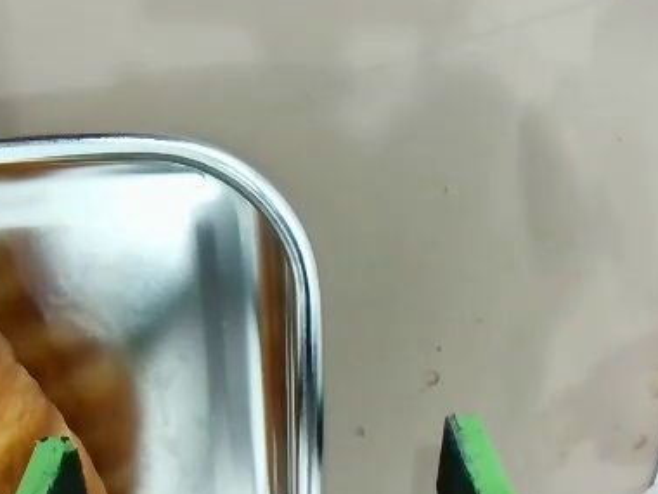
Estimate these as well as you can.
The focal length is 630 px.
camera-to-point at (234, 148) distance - 15 cm
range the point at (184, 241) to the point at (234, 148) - 3 cm
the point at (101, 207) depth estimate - 15 cm
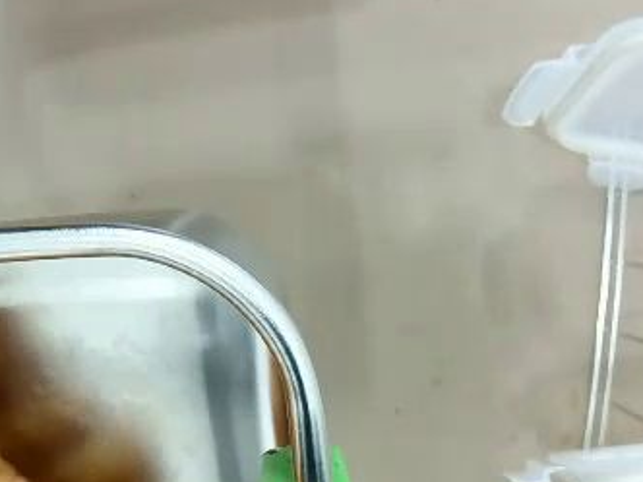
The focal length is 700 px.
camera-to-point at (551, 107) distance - 30 cm
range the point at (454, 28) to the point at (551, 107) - 10 cm
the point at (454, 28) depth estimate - 37 cm
